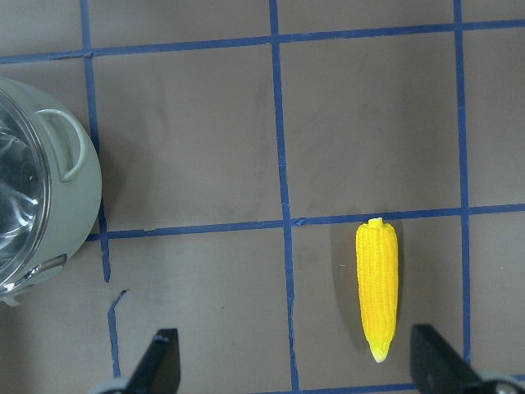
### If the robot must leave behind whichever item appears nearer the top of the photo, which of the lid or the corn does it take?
the corn

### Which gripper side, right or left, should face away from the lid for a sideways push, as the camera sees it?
right

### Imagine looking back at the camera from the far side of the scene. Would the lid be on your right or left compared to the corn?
right

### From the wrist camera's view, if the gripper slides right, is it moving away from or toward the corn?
toward

